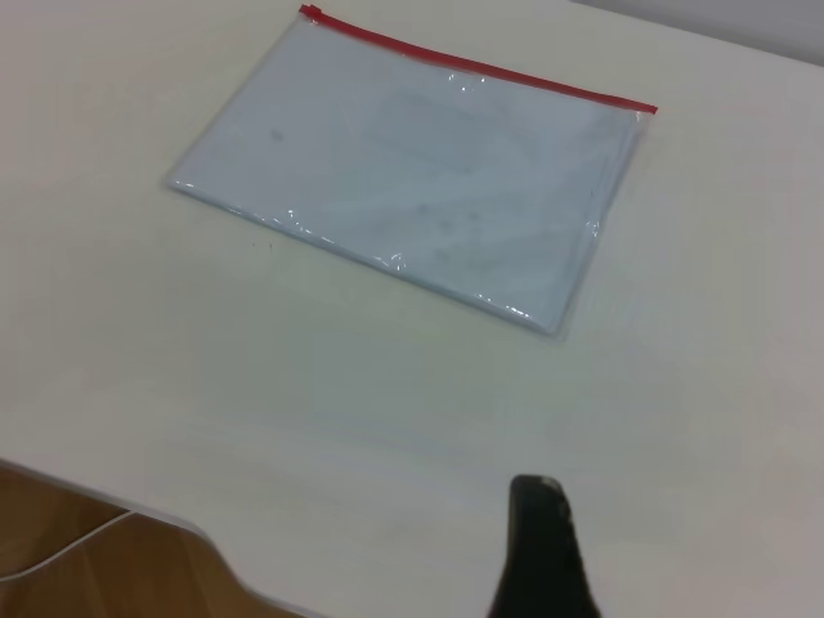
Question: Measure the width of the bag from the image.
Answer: Around 31.4 cm.

